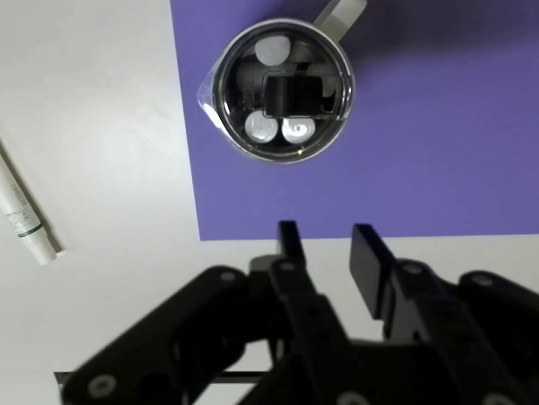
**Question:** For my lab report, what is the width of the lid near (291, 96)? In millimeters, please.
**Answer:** About 84 mm.

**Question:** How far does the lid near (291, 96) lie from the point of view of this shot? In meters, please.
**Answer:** About 0.248 m.

